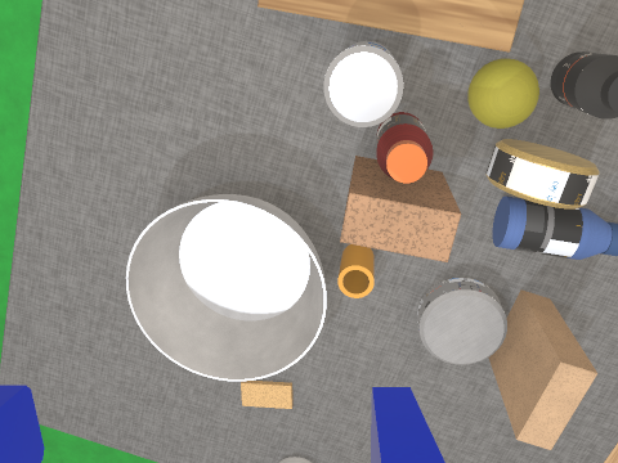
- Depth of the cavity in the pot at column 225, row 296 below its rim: 7.4 centimetres
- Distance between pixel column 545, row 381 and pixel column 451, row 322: 10.7 centimetres
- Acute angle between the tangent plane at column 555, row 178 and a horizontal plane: 4 deg
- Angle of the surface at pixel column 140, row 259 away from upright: 10 deg
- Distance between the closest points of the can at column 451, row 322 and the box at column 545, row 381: 0.5 centimetres
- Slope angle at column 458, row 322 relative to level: 0 deg
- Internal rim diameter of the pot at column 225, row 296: 18.0 centimetres
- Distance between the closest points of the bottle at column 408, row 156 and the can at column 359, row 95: 1.7 centimetres
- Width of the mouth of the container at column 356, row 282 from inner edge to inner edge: 2.4 centimetres
